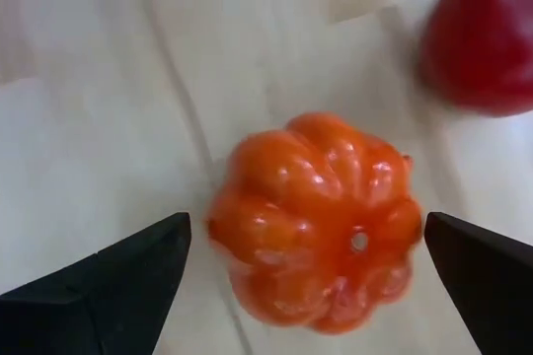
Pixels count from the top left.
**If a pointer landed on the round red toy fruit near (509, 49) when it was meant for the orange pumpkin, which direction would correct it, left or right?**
left

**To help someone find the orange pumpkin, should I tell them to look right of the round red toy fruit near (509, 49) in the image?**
no

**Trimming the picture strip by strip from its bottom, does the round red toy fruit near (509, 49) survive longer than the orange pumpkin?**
yes

